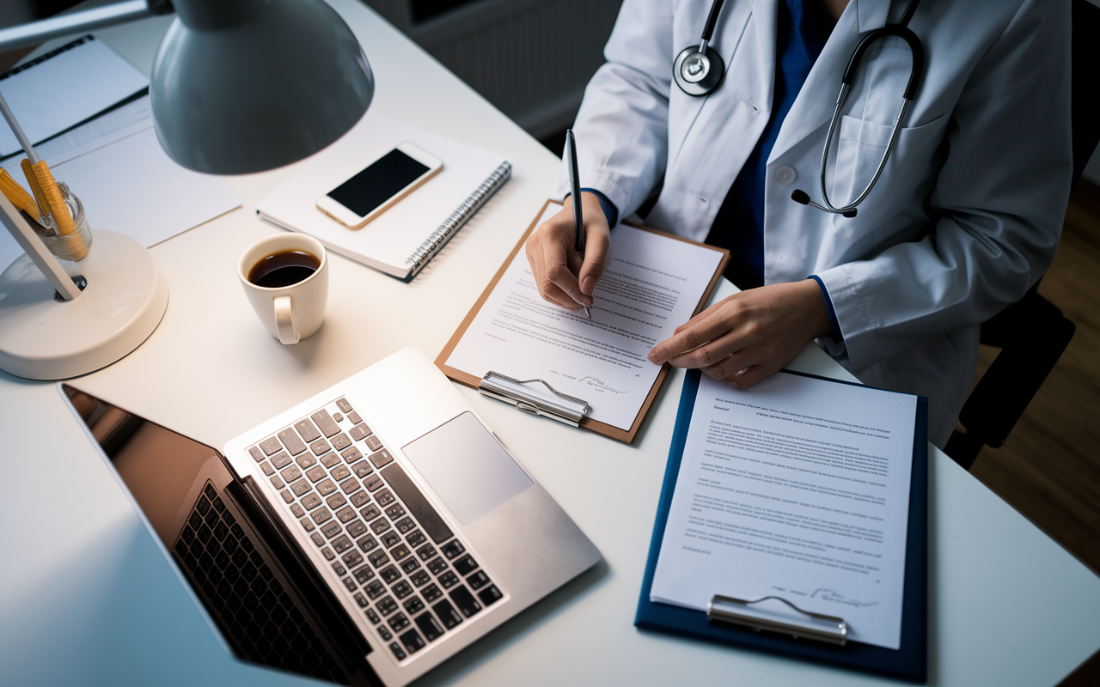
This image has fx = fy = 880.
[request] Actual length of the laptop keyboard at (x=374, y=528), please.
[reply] 0.221 meters
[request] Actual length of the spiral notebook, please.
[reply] 0.280 meters
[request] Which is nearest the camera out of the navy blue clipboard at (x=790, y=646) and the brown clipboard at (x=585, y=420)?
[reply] the navy blue clipboard
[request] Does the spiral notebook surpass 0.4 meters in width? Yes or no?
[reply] no
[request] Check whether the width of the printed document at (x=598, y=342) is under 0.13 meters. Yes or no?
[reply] no
